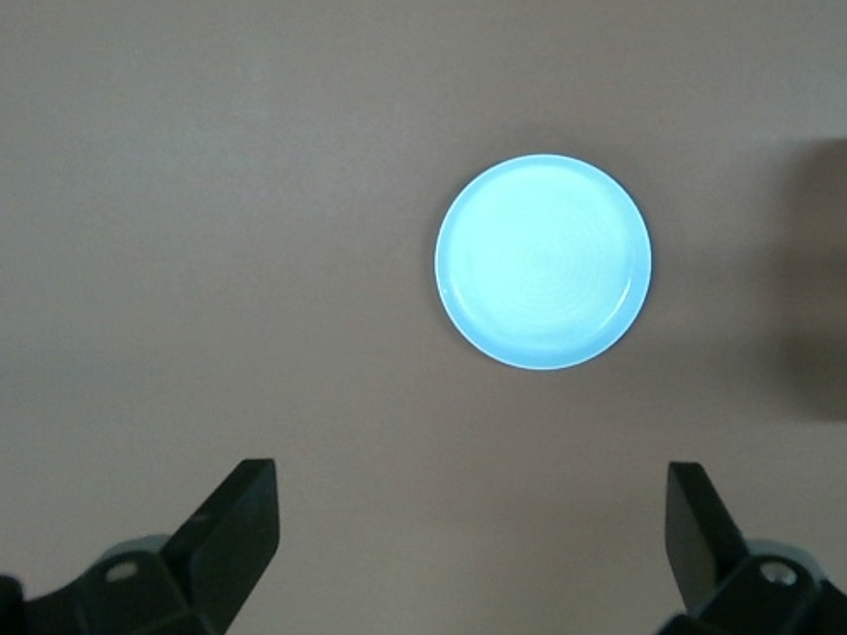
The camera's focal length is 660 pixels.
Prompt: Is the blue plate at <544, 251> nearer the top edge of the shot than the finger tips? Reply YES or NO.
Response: YES

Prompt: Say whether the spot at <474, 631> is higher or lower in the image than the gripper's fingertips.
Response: lower

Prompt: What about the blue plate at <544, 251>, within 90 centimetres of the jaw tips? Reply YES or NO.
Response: YES

